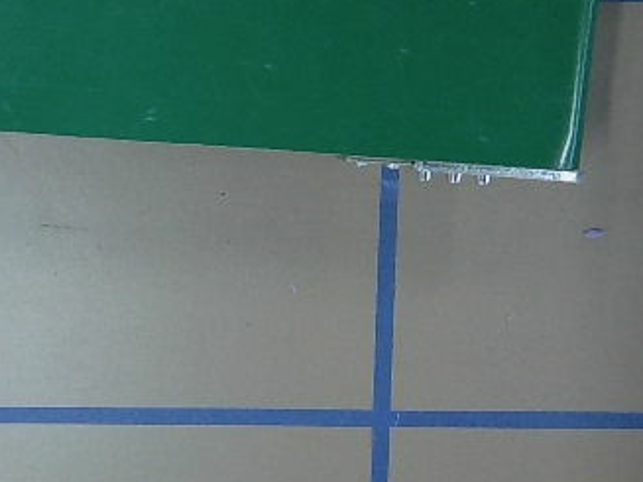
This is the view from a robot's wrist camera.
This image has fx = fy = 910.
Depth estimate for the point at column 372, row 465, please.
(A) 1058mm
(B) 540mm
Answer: B
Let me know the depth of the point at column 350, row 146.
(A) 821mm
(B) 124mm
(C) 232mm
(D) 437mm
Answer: D
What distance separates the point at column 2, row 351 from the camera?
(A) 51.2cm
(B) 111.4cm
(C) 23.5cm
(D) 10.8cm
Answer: A
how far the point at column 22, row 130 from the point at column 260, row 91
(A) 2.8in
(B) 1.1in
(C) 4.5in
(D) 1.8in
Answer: C
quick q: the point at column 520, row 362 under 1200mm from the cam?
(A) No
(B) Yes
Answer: B
